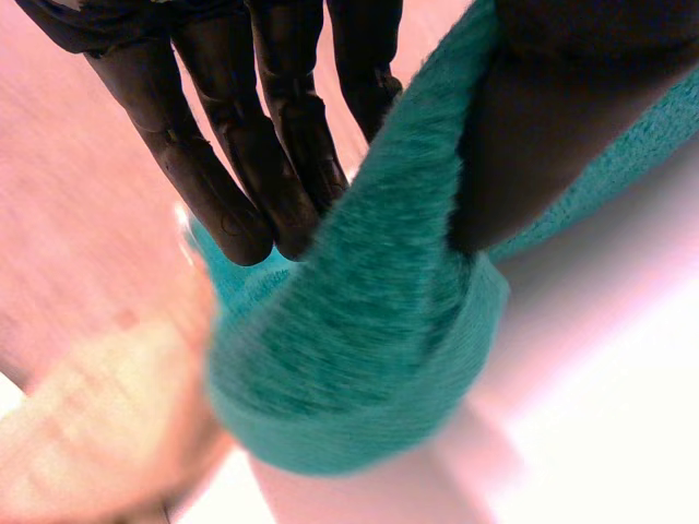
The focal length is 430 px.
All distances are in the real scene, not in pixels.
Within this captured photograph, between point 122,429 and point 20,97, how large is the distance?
446 millimetres

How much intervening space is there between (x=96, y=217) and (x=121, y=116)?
0.129 meters

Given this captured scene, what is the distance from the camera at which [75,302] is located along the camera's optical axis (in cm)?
53.8

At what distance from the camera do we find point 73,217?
1.704ft

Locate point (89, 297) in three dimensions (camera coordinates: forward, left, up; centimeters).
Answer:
(54.5, 33.5, -4.1)

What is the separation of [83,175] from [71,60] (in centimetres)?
12.7

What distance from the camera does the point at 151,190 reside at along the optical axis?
557 millimetres

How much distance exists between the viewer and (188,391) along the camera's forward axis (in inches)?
9.25

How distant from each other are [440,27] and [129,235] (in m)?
0.527

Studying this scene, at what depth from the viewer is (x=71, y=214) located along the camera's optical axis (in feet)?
1.700

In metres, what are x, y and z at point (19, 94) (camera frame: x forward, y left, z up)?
(0.470, 0.367, 0.190)

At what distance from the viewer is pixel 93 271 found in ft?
1.779

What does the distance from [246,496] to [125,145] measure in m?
0.463

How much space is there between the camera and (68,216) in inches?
20.34

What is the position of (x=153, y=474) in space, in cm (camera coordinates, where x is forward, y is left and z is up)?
(22.1, 10.2, -10.9)

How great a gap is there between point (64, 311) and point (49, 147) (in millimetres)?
199

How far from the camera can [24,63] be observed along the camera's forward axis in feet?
1.527

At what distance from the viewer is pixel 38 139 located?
0.486 m
